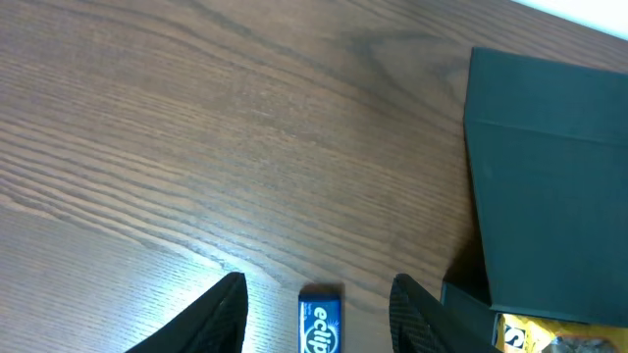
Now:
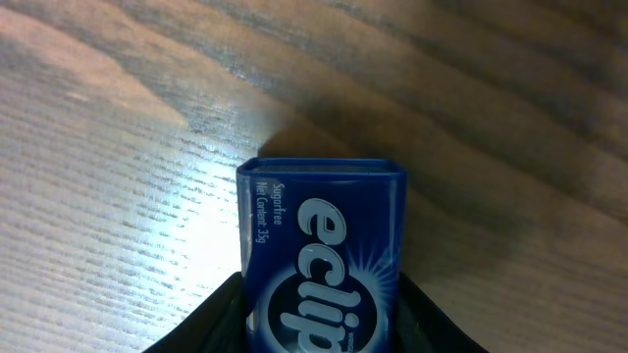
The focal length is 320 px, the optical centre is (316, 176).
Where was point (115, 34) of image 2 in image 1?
[261, 261]
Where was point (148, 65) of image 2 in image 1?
[270, 269]
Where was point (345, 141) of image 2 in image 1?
[327, 288]
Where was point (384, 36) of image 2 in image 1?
[336, 259]
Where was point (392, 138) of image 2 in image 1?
[341, 287]
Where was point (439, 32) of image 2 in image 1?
[350, 258]
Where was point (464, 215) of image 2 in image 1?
[364, 309]
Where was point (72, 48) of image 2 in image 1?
[248, 265]
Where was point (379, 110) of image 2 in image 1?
[336, 279]
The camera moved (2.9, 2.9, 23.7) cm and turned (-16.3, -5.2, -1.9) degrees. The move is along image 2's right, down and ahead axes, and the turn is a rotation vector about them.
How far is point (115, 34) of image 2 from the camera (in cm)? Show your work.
Match in image 1: (261, 261)
Lens distortion: small
Corrected for the turn = (261, 261) rotated by (16.3, 5.2, 1.9) degrees = (291, 166)
Disparity in x = 291 - 115 = 176 px
Pixels from centre = 291 - 316 = -25 px
Depth = (focal length * move right - pixels from centre * move ahead) / disparity = (320 * 2.9 - (-25) * 23.7) / 176 = (928 - (-592.5)) / 176 = 1520.5 / 176 = 8.6 cm
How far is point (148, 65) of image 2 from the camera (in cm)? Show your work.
Match in image 1: (270, 269)
Lens distortion: small
Corrected for the turn = (270, 269) rotated by (16.3, 5.2, 1.9) degrees = (299, 174)
Disparity in x = 299 - 148 = 151 px
Pixels from centre = 299 - 316 = -17 px
Depth = (focal length * move right - pixels from centre * move ahead) / disparity = (320 * 2.9 - (-17) * 23.7) / 151 = (928 - (-402.9)) / 151 = 1330.9 / 151 = 8.8 cm
